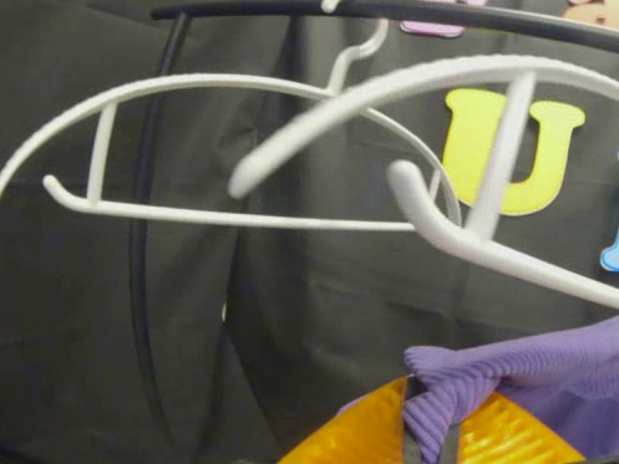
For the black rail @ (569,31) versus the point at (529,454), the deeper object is the black rail @ (569,31).
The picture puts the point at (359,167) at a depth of 93 cm.
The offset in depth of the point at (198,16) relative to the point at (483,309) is -44 cm.
